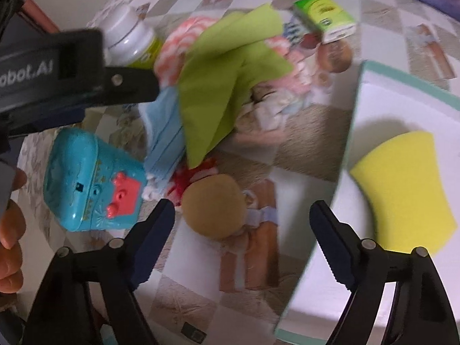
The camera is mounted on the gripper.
What's the depth to the tan plush ball at (215, 208)?
14.3cm.
will need to grip the tan plush ball at (215, 208), how wide is it
About 4.8cm.
From where this photo was taken, how far away is the yellow sponge at (397, 176)?
It's roughly 10.8cm from the lens.
